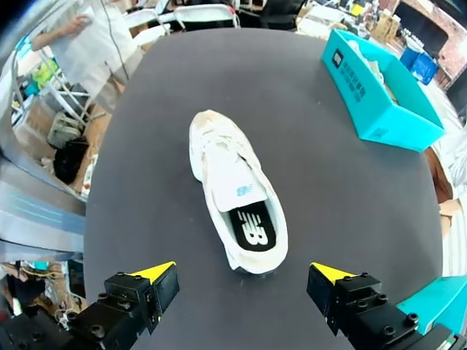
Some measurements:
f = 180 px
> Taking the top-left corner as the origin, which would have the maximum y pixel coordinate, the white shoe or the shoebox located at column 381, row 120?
the white shoe
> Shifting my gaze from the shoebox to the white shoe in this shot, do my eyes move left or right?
left
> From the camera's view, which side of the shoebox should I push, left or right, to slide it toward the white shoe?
right
